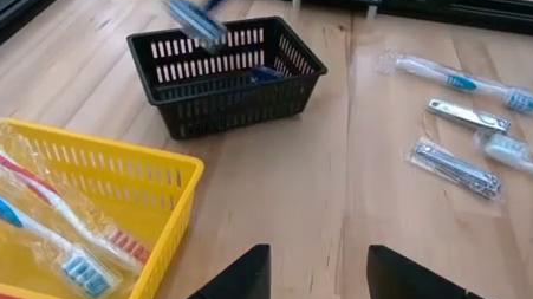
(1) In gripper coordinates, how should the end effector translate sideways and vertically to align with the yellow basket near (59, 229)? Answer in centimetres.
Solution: left 15.2, then down 4.3
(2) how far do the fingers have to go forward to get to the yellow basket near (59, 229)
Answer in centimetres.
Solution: 11.8
